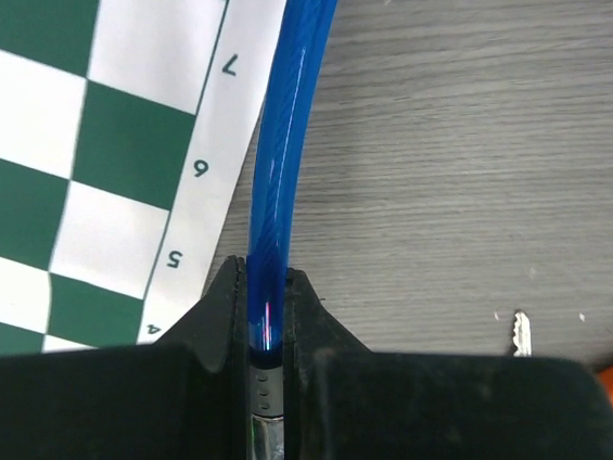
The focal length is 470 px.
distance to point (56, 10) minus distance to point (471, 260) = -1.7 in.
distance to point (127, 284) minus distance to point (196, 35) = 1.5 in.
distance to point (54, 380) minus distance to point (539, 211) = -5.4 in.
